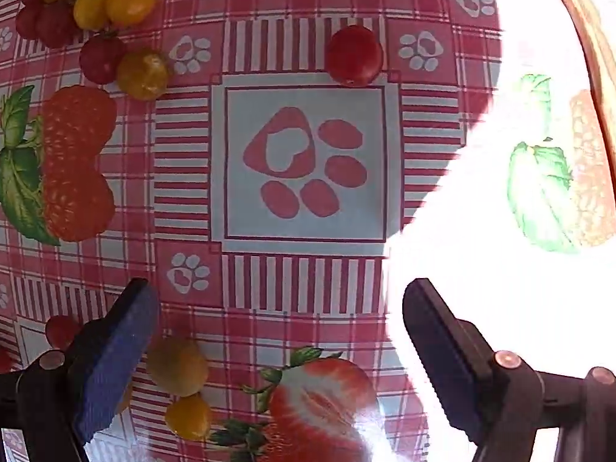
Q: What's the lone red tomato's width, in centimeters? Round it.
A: 2
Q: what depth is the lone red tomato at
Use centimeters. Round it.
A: 13
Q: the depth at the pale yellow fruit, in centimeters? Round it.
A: 14
